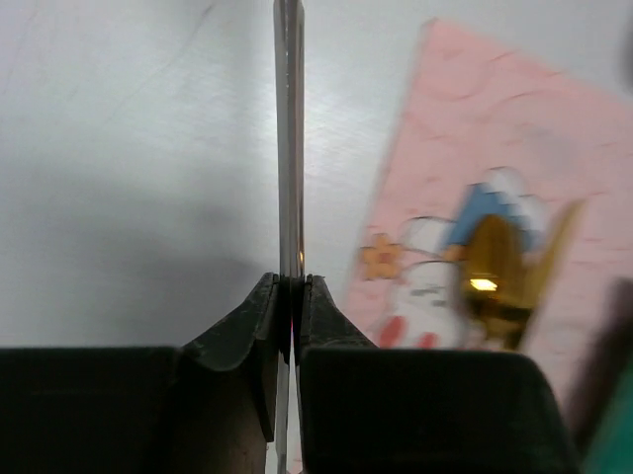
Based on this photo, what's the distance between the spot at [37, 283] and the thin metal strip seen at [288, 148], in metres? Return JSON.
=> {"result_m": 0.127}
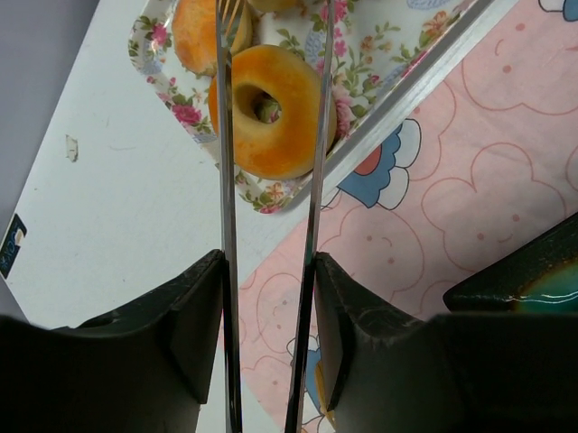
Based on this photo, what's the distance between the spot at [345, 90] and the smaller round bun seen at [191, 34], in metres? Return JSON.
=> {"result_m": 0.115}
